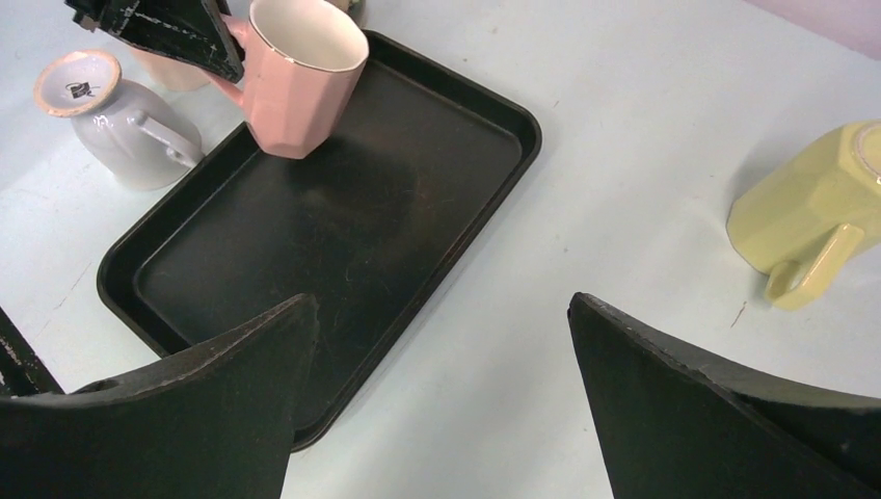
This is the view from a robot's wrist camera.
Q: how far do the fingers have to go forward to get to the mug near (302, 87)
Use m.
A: 0.210 meters
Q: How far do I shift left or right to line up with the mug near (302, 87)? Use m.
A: left 0.101 meters
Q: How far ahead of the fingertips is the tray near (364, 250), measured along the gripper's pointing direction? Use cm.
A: 15.8 centimeters
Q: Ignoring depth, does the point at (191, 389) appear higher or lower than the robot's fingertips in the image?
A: lower
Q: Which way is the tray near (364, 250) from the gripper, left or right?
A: left
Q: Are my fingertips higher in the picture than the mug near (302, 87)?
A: no
